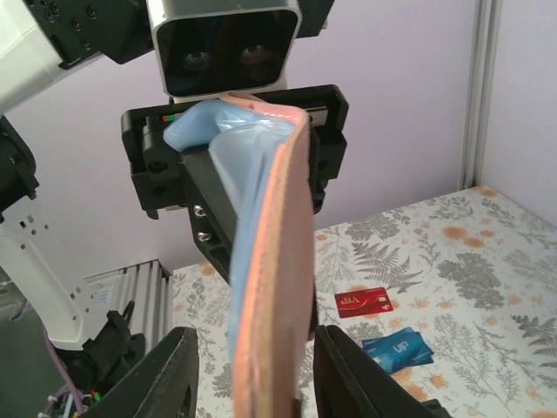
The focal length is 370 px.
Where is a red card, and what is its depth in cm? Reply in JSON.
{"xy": [363, 302], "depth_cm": 61.5}
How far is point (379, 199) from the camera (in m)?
0.84
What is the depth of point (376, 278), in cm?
65.3
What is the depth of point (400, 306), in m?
0.59
